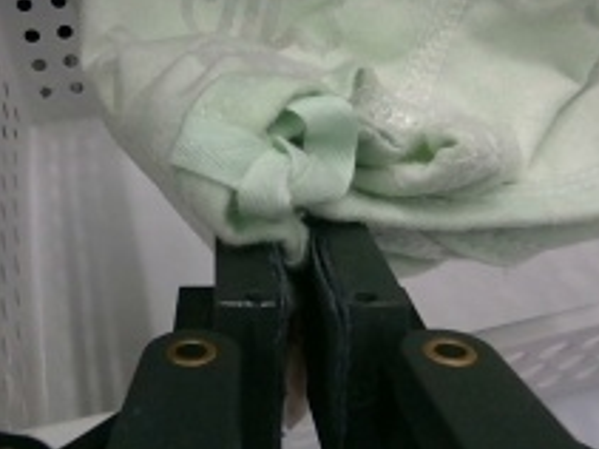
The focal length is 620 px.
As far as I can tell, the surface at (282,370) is 8 centimeters from the camera.
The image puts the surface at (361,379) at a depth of 8 centimeters.
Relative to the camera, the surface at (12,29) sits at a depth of 26 centimeters.
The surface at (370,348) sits 8 centimeters from the camera.
